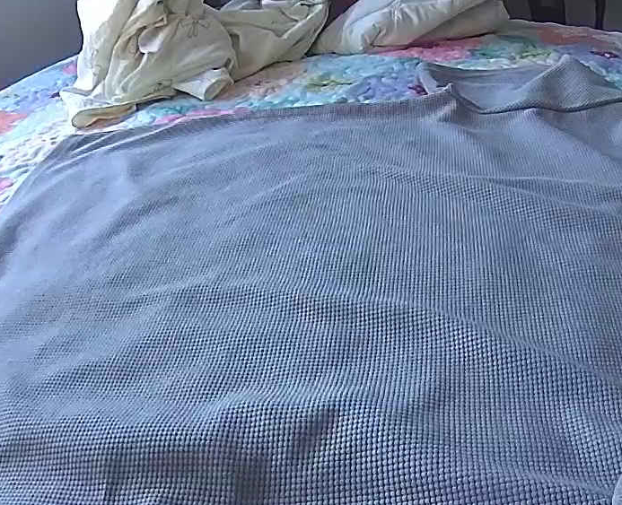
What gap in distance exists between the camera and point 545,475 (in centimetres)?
25.3

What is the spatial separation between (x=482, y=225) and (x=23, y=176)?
46.4cm

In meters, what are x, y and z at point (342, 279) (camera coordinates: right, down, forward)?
(0.019, 0.016, 0.398)

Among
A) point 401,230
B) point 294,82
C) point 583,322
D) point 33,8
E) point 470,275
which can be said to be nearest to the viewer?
point 583,322

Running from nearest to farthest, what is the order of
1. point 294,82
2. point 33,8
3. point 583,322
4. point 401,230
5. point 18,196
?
point 583,322 → point 401,230 → point 18,196 → point 294,82 → point 33,8

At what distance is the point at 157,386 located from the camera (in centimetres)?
34.0

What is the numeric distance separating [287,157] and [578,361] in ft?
1.06

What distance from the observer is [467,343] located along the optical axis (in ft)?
1.10

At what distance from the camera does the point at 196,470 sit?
28.7 cm

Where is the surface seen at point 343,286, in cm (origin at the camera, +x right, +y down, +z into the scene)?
(1.9, 2.0, 39.3)

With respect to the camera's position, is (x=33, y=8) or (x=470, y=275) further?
(x=33, y=8)

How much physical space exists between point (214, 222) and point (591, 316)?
268 millimetres

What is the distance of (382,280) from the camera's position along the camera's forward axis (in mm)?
393

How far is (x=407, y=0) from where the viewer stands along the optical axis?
0.88m

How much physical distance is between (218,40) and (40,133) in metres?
0.25

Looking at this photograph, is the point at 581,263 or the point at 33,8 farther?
the point at 33,8

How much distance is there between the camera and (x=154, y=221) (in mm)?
495

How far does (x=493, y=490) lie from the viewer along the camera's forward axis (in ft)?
0.81

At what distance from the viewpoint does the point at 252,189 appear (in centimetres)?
52.1

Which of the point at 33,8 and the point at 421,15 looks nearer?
the point at 421,15

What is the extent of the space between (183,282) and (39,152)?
378 millimetres

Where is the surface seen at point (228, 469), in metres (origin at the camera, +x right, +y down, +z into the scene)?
(-0.038, 0.094, 0.285)

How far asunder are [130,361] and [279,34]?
2.109 ft
